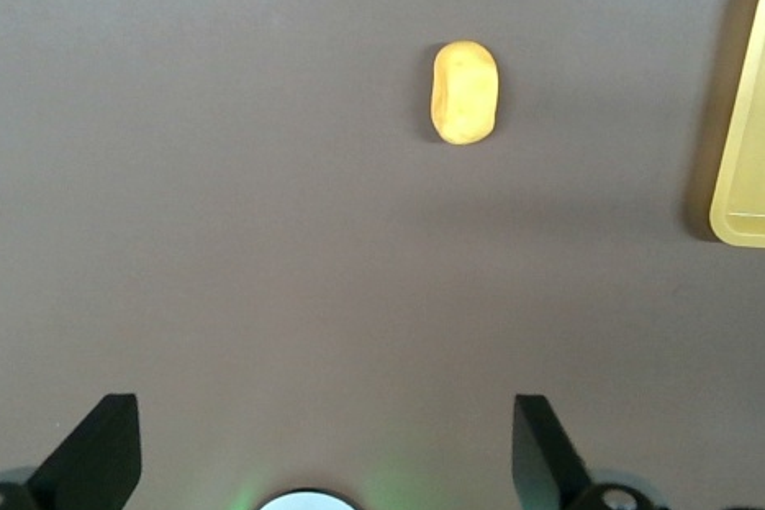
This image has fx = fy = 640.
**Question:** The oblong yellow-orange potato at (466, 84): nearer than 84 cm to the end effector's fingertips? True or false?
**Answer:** True.

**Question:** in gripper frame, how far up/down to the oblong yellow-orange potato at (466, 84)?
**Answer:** 12.6 cm up.

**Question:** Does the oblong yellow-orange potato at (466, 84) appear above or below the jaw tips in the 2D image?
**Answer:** Above.

